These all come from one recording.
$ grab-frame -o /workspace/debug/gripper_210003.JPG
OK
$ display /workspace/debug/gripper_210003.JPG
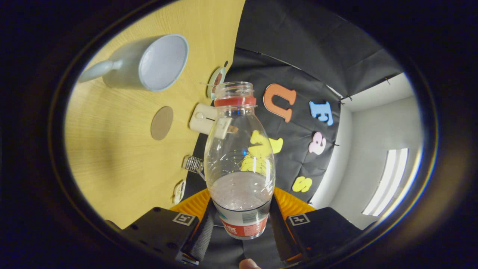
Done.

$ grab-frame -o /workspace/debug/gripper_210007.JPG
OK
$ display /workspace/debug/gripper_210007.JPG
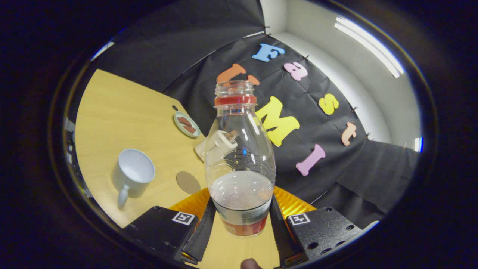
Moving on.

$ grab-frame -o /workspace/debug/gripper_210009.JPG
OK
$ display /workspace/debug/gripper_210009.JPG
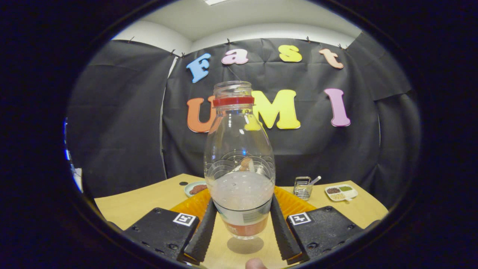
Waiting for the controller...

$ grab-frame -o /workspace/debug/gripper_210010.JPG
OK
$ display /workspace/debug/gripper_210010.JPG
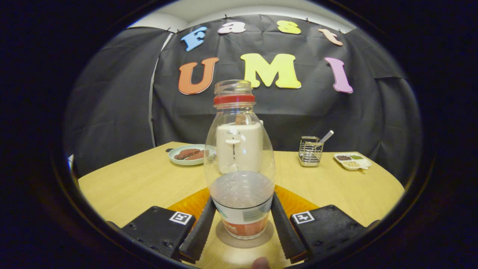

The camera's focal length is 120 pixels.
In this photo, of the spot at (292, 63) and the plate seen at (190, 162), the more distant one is the spot at (292, 63).
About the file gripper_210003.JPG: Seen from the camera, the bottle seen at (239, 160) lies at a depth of 86 mm.
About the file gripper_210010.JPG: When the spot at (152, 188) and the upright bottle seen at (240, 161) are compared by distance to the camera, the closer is the upright bottle seen at (240, 161).
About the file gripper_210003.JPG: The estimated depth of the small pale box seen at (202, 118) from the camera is 460 mm.
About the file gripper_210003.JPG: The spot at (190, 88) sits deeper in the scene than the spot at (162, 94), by 134 mm.
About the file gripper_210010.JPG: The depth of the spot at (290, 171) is 347 mm.
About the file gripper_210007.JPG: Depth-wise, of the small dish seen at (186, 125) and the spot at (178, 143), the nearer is the spot at (178, 143).
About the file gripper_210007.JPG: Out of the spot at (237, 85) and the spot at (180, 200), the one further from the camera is the spot at (180, 200).
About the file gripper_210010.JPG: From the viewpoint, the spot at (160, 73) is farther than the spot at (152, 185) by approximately 517 mm.
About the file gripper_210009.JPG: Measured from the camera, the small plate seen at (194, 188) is 538 mm away.
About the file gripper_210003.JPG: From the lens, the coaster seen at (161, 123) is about 274 mm away.
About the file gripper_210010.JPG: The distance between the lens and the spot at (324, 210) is 64 mm.
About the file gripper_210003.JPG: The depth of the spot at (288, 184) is 1058 mm.
